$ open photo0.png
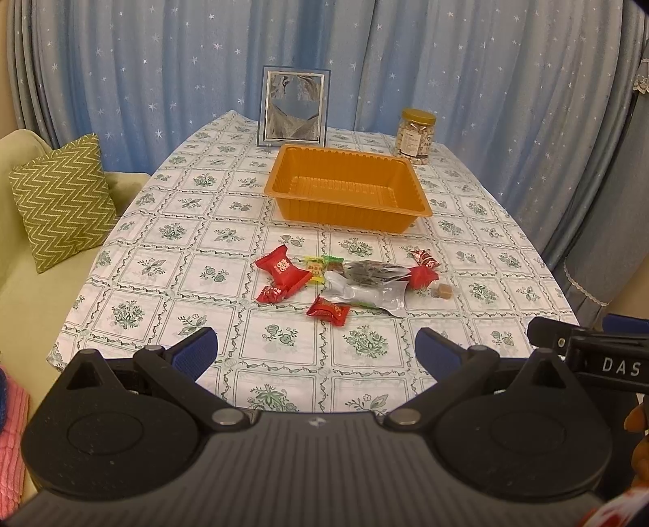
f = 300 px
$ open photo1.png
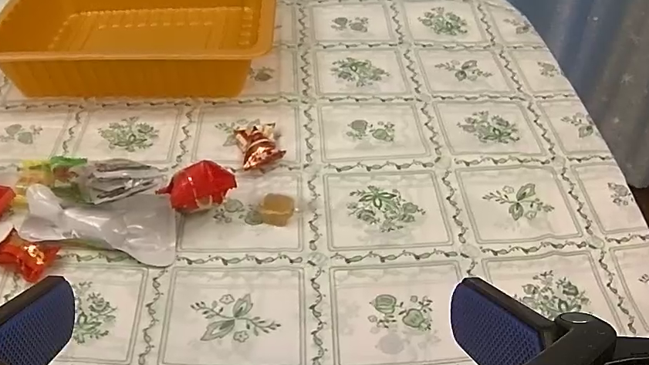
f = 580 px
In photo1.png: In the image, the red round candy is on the left.
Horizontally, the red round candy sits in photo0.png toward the right.
